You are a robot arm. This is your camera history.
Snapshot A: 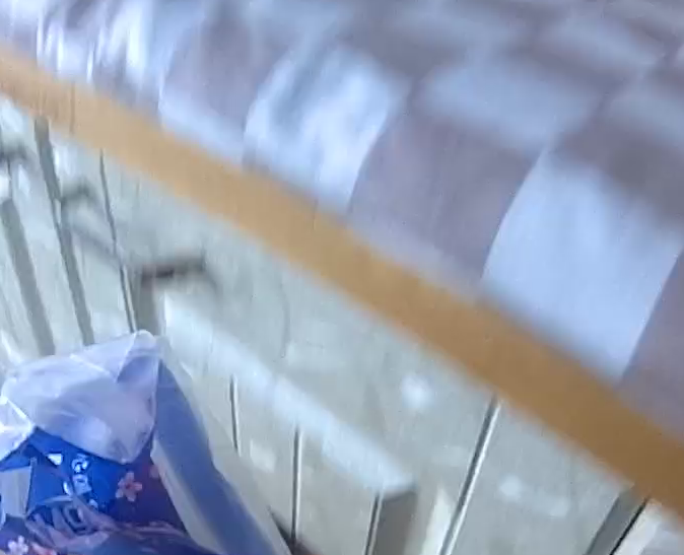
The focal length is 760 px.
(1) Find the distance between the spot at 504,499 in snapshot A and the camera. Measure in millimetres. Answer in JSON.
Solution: {"result_mm": 268}
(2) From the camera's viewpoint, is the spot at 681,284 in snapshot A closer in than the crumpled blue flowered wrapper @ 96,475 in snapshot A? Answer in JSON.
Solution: {"result": false}
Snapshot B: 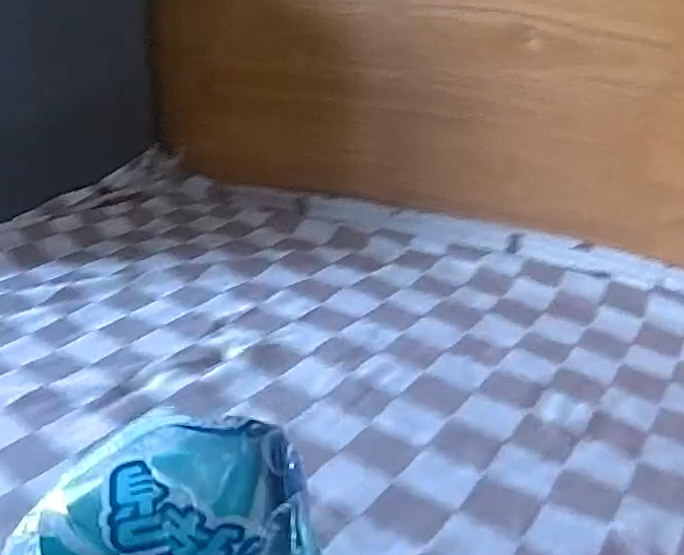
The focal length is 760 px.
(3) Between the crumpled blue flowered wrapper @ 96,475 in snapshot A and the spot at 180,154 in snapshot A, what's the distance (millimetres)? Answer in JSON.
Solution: {"result_mm": 145}
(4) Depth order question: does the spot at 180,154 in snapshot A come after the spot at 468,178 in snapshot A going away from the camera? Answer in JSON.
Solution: {"result": true}
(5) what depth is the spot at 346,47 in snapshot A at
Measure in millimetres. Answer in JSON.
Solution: {"result_mm": 217}
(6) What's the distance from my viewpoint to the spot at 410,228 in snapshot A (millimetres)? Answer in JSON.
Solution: {"result_mm": 186}
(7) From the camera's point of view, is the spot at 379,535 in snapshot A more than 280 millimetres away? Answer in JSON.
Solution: {"result": true}
